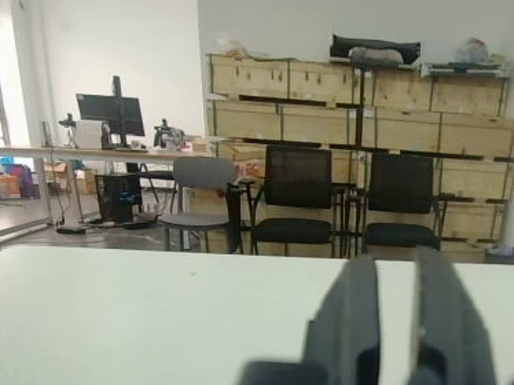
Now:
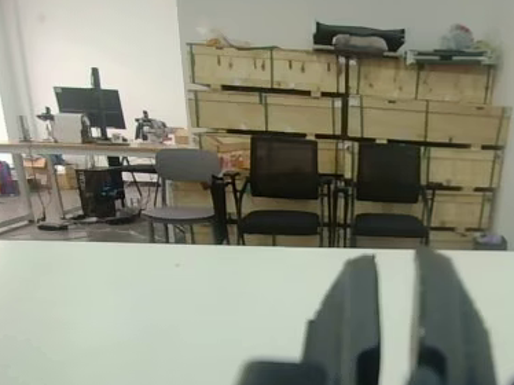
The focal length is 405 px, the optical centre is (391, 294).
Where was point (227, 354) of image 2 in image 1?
[236, 362]
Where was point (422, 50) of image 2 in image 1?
[437, 63]
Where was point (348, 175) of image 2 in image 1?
[361, 185]
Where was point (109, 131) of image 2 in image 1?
[128, 138]
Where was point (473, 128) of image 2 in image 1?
[486, 140]
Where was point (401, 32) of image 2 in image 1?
[417, 45]
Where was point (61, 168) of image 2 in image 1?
[80, 173]
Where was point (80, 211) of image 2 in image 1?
[98, 215]
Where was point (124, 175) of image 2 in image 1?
[142, 181]
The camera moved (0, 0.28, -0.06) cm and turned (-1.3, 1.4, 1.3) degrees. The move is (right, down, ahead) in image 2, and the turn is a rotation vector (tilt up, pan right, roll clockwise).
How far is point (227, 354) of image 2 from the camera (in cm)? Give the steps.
Same point in image 1: (236, 362)
Lens distortion: small
With the camera's turn undone = (236, 362) rotated by (1.3, -1.4, -1.3) degrees = (227, 357)
Shift in y = 357 − 354 = 3 px, too small to triangulate
Estimated depth ≈ 33.9 cm
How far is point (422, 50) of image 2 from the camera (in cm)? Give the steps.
Same point in image 1: (437, 63)
Lens distortion: small
With the camera's turn undone = (437, 63) rotated by (1.3, -1.4, -1.3) degrees = (422, 50)
Shift in x = 422 − 422 = 0 px, too small to triangulate
Estimated depth ≈ 253.2 cm
